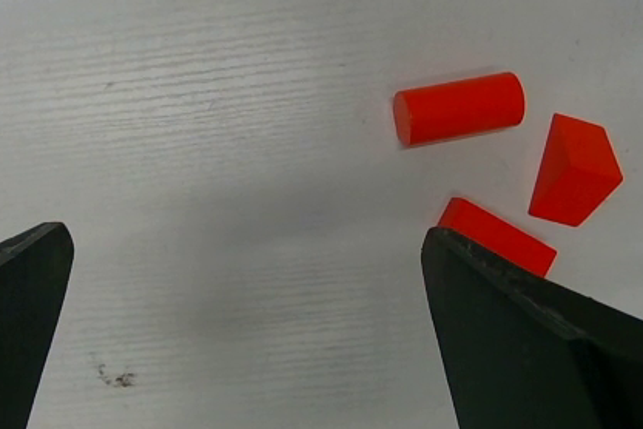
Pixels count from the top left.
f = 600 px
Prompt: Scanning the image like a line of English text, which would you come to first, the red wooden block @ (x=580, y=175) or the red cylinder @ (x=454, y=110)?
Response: the red cylinder

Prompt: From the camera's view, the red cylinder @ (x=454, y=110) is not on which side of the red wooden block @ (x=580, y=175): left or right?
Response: right

